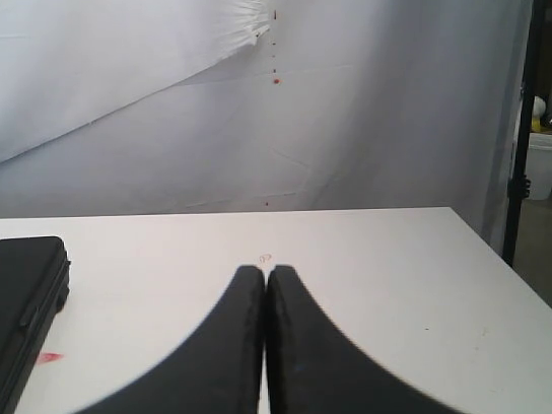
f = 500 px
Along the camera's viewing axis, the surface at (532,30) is 95.0 centimetres out.
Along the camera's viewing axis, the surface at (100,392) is 41.3 centimetres out.
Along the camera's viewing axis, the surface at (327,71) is 98.3 centimetres out.
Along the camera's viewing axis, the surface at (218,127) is 100.2 centimetres out.
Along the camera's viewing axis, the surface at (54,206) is 102.9 centimetres out.
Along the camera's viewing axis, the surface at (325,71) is 98.2 centimetres out.
